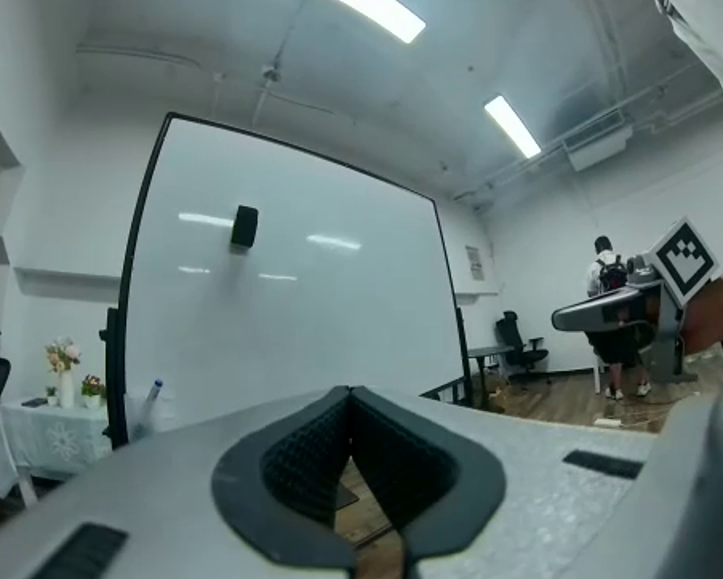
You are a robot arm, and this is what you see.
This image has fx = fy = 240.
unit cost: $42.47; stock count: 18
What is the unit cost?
The unit cost is $42.47.
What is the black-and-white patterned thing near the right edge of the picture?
It is a square marker with a blocky black-and-white pattern.
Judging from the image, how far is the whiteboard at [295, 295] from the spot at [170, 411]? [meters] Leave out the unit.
0.41
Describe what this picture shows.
A dark gripper is in the foreground of a white-walled room with a large whiteboard, a table with flowers on the left, and a person wearing a backpack on the right.
